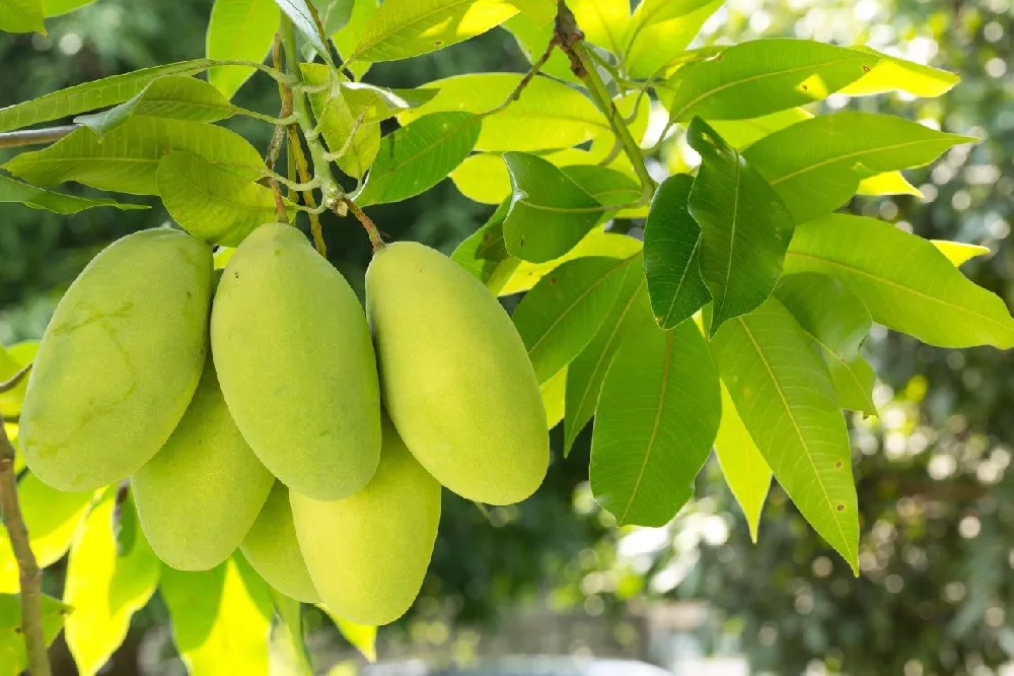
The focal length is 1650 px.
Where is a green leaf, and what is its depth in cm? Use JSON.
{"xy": [792, 418], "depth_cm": 89.8}
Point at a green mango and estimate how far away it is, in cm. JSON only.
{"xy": [298, 363], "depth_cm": 71.3}
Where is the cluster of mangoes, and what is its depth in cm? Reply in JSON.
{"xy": [288, 406], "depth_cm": 71.0}
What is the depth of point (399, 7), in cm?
81.8
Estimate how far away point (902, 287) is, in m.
0.924
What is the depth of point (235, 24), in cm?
102.4
